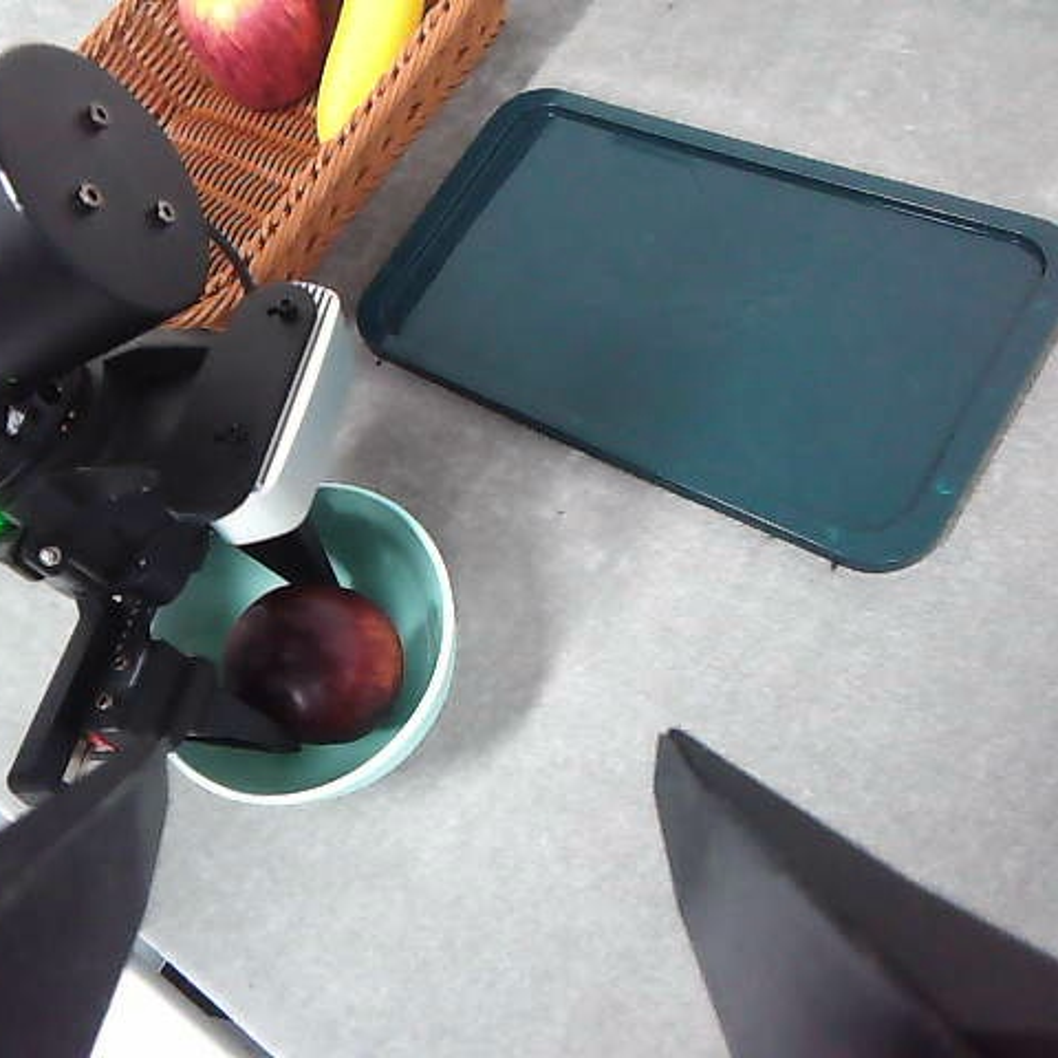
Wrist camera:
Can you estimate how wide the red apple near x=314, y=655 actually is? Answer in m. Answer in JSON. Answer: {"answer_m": 0.060}
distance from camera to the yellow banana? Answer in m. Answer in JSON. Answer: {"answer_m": 0.471}
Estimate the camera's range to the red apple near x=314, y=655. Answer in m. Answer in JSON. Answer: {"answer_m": 0.331}
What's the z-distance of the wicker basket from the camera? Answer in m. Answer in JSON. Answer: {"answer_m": 0.434}
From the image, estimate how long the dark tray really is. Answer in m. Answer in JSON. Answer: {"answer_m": 0.267}
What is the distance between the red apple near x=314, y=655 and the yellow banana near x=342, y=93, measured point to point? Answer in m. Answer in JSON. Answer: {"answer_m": 0.285}
